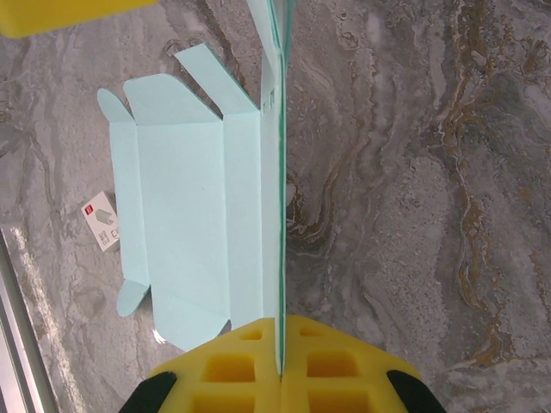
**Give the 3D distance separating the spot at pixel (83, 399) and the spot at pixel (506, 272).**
38 cm.

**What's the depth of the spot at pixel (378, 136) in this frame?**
30 cm.

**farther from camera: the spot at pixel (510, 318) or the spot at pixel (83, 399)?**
The spot at pixel (83, 399).

